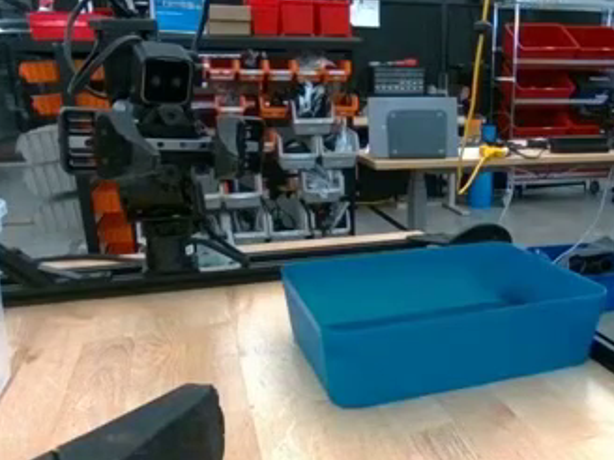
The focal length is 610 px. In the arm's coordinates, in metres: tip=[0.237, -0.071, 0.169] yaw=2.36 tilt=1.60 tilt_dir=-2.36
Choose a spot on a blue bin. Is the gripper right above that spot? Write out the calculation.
Blue bin: at (399, 348)
Where the gripper would land: below the image
Offset right in the image ≈ -0.006 m
Offset up in the image ≈ 0.317 m
Image right, in the arm's axes = (cos(yaw), sin(yaw)) = (cos(2.36), sin(2.36)) = (-0.710, 0.704)
Image up, in the arm's axes = (-sin(yaw), cos(yaw)) = (-0.704, -0.710)
Move = offset right × image right + offset up × image up = -0.006 × (-0.710, 0.704) + 0.317 × (-0.704, -0.710) = (-0.219, -0.229) m
Target = tip + move = (0.237, -0.071) + (-0.219, -0.229) = (0.018, -0.300) m
Distance to move = √((-0.219)² + (-0.229)²) = 0.317 m
Lined up (within 0.02 m)? 0.317 ≥ 0.02, so no
